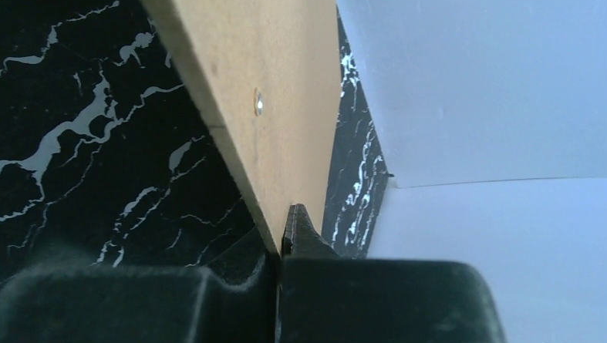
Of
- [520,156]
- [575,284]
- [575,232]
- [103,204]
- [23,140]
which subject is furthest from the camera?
[520,156]

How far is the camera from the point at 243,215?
280mm

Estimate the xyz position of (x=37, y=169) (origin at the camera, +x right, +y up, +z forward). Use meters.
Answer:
(-0.125, 0.001, 0.155)

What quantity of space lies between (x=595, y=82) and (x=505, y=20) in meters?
0.155

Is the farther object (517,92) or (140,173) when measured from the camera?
(517,92)

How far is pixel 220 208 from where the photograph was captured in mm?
257

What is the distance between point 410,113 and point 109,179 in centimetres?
50.4

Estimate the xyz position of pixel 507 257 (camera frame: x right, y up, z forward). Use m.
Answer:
(0.306, -0.130, 0.500)

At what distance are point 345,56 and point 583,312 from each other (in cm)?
45.7

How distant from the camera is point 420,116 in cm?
57.7

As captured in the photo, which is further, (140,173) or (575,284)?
(575,284)

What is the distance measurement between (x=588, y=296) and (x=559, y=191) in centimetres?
18.9

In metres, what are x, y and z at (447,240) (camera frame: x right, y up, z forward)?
(0.243, -0.117, 0.561)

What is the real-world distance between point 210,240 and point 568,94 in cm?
53.0

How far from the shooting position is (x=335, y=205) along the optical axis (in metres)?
0.438

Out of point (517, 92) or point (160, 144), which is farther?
point (517, 92)

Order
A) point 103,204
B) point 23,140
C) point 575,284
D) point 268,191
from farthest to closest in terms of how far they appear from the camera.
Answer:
1. point 575,284
2. point 103,204
3. point 23,140
4. point 268,191

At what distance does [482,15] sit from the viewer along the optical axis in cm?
44.5

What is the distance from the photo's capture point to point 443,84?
0.526 m

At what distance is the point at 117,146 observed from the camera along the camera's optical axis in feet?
0.619

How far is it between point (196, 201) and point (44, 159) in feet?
0.317

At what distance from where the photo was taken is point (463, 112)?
548mm

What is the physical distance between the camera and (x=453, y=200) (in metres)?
0.620
